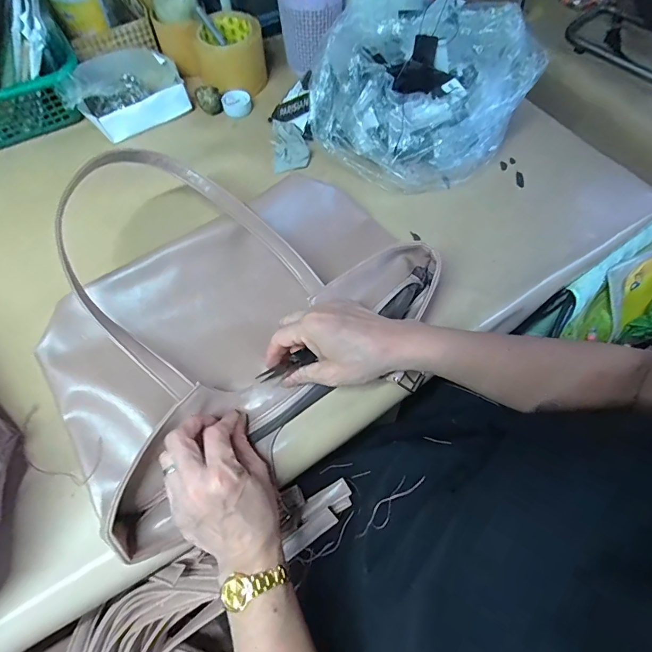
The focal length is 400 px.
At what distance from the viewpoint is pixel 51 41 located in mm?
535

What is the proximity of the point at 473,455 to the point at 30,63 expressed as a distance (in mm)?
668

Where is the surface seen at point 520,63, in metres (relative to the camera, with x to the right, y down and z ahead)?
(0.237, -0.321, 0.494)

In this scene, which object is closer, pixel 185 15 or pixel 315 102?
pixel 315 102

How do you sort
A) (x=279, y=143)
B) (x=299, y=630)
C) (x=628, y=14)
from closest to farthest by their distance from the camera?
(x=299, y=630)
(x=279, y=143)
(x=628, y=14)

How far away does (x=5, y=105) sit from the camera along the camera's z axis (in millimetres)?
526

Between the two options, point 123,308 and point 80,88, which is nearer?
point 123,308

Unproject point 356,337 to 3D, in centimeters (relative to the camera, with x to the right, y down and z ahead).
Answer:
(2.6, 1.0, 34.5)

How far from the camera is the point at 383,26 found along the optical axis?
1.654ft

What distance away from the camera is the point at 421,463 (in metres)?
0.40

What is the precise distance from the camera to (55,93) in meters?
0.54

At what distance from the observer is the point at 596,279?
55.0 cm

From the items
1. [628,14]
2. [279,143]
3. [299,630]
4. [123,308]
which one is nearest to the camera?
[299,630]

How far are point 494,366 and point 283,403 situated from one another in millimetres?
194

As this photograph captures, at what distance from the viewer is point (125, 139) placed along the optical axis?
572 millimetres

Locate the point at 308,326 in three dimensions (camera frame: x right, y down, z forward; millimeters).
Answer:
(-15, 1, 350)

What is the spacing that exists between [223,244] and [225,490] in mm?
252

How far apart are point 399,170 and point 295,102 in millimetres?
193

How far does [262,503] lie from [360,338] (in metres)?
0.16

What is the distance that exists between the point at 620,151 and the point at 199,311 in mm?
736

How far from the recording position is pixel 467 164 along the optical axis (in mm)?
528

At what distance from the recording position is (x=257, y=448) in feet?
1.24

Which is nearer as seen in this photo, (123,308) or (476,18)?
(123,308)
